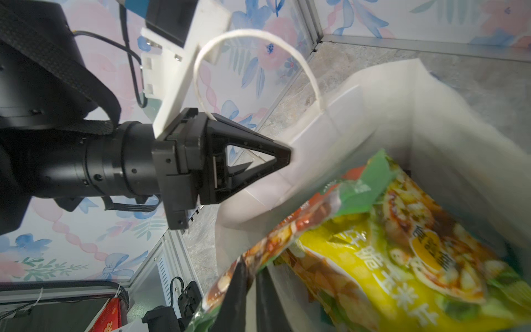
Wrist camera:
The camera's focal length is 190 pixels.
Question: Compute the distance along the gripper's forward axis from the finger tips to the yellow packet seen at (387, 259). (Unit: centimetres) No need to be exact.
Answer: about 3 cm

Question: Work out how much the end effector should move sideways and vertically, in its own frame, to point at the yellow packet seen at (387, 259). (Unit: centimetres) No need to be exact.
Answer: 10 cm to the right / 3 cm down

